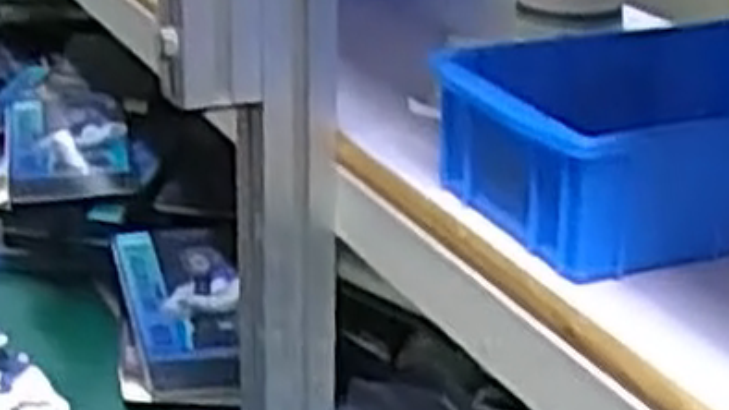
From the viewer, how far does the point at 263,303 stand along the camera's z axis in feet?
2.364

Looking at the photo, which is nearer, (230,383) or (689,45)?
(689,45)

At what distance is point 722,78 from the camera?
2.198ft

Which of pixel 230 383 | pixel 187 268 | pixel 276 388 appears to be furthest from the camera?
pixel 187 268

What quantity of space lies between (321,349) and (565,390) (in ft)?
0.659

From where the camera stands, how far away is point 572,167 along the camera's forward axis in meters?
0.551

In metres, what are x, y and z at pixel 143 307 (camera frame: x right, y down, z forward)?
(-0.143, 0.066, 0.933)

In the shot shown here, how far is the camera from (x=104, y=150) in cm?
106.5

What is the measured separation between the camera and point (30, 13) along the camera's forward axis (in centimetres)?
136.8

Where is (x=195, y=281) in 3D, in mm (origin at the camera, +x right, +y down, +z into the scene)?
(-113, 51, 959)

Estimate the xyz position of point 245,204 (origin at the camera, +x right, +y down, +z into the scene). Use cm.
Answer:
(-6.2, 0.0, 74.6)

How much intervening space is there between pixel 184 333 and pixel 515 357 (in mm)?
366

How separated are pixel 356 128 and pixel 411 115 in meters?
0.064

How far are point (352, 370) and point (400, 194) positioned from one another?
11.27 inches

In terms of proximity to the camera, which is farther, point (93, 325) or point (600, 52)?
point (93, 325)

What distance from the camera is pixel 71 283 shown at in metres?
1.046

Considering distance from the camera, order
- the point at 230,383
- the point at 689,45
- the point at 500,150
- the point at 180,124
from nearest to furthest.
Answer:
the point at 500,150
the point at 689,45
the point at 230,383
the point at 180,124

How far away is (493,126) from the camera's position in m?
0.575

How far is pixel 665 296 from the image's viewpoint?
57.4cm

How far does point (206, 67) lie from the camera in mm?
772

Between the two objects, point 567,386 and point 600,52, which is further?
point 600,52

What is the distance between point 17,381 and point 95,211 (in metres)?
0.160

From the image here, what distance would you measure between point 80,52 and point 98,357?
1.397 feet
